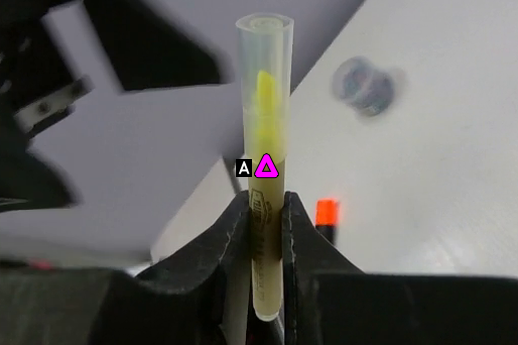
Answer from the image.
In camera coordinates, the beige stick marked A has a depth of 12 centimeters.
